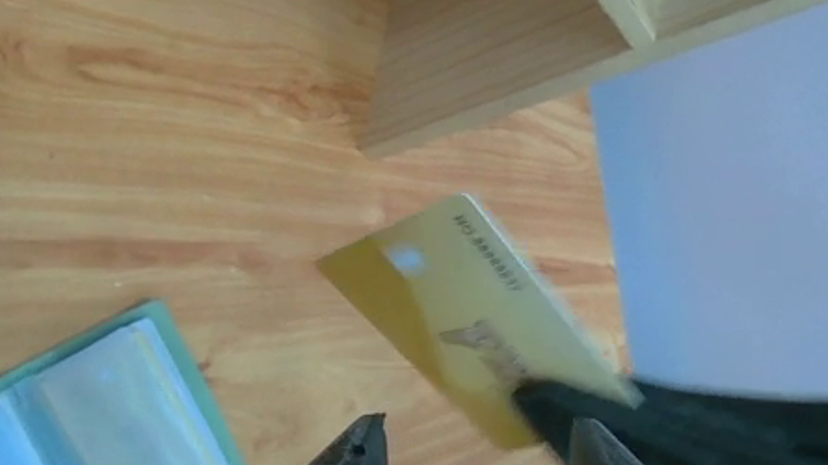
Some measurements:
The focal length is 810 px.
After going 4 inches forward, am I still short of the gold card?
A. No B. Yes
A. No

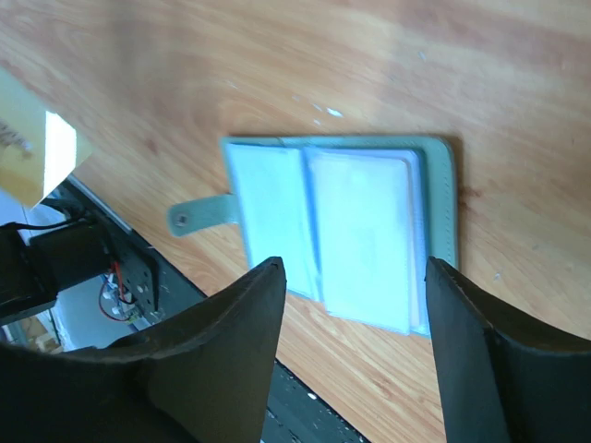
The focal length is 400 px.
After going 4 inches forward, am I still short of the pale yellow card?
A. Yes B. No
B. No

